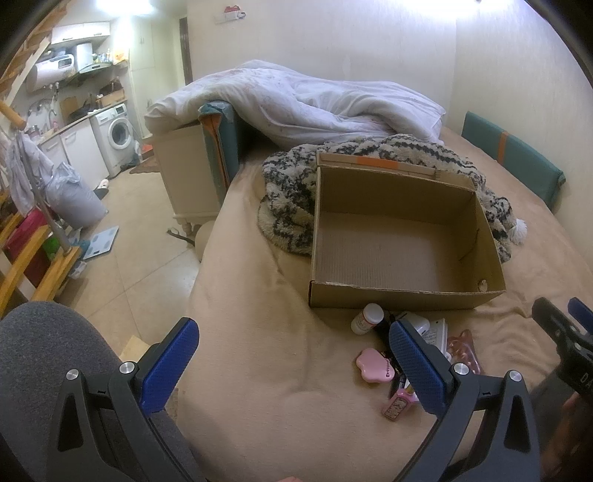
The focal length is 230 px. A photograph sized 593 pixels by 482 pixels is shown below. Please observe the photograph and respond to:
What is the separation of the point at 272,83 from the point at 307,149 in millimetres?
418

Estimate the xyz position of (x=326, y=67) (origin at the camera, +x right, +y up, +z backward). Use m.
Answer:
(0.236, 1.348, -1.252)

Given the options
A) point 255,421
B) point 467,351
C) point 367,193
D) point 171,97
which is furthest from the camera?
point 171,97

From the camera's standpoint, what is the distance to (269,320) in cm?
29.8

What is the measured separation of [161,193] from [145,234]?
48.8 cm

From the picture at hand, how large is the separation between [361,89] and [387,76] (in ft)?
1.92

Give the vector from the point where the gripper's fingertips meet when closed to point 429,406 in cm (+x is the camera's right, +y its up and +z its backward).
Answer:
(5.0, -2.2, 7.2)

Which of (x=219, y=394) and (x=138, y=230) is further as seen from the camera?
(x=138, y=230)

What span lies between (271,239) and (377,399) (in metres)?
0.30

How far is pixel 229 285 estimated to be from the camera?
341 millimetres

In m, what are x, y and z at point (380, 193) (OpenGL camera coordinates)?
(0.139, 0.096, -0.344)

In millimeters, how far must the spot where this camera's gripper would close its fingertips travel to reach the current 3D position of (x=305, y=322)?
175

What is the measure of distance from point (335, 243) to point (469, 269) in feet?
0.81

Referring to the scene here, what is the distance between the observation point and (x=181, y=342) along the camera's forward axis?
87 mm

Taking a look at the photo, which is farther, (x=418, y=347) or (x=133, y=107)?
(x=133, y=107)

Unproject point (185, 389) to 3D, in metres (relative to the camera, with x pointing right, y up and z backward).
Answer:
(-0.135, -0.171, -0.223)

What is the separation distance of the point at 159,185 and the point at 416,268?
1.91m

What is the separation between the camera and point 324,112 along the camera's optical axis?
64.4 centimetres

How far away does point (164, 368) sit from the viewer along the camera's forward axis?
70mm

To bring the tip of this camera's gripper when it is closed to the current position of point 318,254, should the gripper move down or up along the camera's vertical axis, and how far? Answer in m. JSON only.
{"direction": "up", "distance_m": 0.031}

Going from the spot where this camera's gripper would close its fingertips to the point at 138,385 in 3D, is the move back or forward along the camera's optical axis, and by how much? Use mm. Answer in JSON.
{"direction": "back", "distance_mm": 76}

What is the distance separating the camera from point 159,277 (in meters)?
0.95

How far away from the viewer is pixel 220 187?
0.64 meters

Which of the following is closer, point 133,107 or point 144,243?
point 144,243

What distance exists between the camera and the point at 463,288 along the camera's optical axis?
1.033 ft

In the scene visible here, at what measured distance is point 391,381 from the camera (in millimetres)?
230

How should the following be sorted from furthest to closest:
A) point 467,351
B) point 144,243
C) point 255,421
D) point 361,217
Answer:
point 144,243
point 361,217
point 467,351
point 255,421
